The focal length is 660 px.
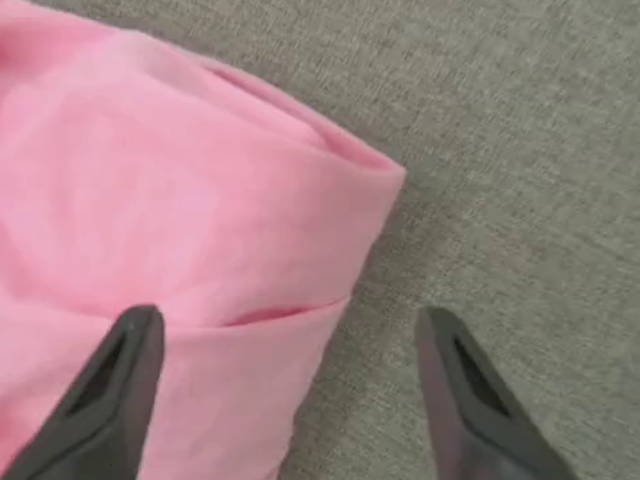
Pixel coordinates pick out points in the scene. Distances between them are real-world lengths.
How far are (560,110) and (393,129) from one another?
0.044 metres

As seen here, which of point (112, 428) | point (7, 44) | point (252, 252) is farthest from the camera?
point (7, 44)

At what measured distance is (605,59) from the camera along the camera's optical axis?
180 mm

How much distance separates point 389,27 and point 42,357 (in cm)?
12.7

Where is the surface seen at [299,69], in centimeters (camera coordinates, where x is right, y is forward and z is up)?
(-0.6, 19.0, 4.9)

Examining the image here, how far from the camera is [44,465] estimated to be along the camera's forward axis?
0.074m

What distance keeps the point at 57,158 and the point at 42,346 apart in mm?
44

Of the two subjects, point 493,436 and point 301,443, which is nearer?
point 493,436

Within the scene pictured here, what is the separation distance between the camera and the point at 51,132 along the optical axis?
0.154 m

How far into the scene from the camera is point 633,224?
174 mm

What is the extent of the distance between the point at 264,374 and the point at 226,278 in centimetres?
2.7

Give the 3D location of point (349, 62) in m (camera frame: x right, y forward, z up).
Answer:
(0.008, 0.188, 0.050)

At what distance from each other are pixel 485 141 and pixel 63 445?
0.138 m

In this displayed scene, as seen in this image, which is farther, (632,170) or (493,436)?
(632,170)

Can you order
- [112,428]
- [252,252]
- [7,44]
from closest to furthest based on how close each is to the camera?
[112,428]
[252,252]
[7,44]

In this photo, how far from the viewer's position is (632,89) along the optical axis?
0.585 feet

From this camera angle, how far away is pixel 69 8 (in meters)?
0.202

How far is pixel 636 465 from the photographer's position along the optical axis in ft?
0.556

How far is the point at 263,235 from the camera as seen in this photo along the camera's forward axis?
0.141 meters

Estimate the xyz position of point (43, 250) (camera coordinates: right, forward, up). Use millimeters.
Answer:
(-66, 154, -3)

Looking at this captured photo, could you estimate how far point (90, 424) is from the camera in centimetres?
8.0

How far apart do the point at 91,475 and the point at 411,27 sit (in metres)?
0.150
